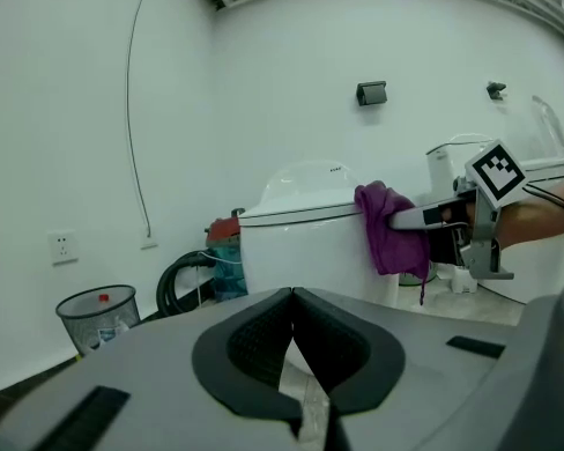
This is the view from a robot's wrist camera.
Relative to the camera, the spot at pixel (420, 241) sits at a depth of 20.9 cm.
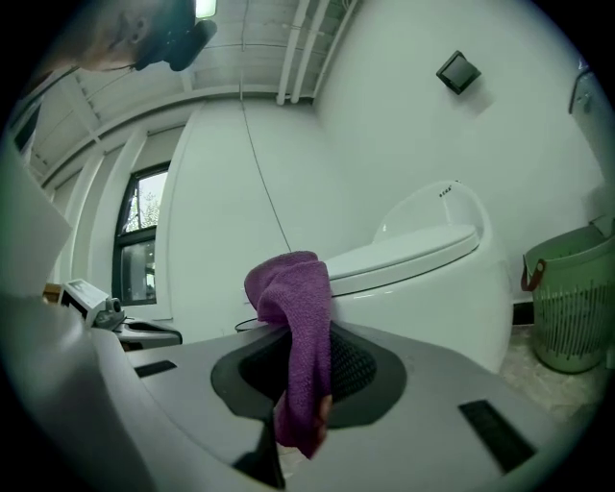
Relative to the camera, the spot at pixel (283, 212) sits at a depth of 102.8 cm.
